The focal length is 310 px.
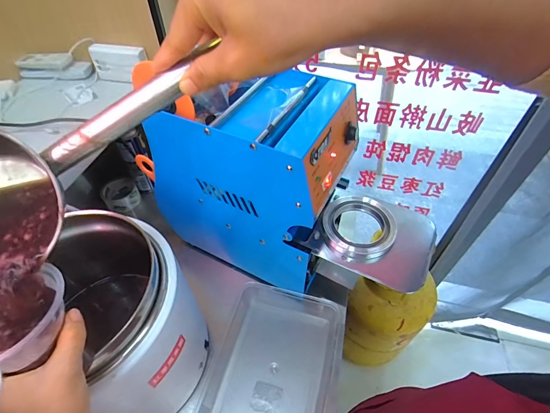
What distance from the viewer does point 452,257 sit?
1.061 meters

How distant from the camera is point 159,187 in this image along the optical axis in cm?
62.8

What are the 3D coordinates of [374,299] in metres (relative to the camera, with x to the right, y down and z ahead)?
(0.305, 0.288, 0.964)

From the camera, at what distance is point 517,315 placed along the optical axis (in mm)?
1336

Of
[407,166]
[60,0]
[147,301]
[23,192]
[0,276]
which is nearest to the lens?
[0,276]

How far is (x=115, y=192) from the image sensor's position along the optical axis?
33.69 inches

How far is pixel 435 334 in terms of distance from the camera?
1393 millimetres

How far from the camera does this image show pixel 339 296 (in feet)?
2.285

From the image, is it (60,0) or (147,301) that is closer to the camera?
(147,301)

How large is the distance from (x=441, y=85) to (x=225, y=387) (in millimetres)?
828

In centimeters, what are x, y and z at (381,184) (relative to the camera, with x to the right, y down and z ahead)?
(34.4, -7.1, 101.9)

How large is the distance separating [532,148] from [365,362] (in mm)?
865

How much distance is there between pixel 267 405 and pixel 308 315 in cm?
18.0

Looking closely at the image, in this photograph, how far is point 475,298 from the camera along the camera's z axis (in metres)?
1.387

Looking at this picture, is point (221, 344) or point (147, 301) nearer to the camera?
point (147, 301)

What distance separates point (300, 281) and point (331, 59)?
58.05 inches

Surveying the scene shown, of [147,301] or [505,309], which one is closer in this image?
[147,301]

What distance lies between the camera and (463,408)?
23.1 cm

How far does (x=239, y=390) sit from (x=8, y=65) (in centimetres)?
84.4

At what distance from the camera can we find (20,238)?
25.7 cm

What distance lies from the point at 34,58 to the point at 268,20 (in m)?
0.810

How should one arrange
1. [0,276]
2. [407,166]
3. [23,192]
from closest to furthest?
1. [0,276]
2. [23,192]
3. [407,166]

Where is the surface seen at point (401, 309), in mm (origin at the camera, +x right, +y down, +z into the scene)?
(380, 312, 944)
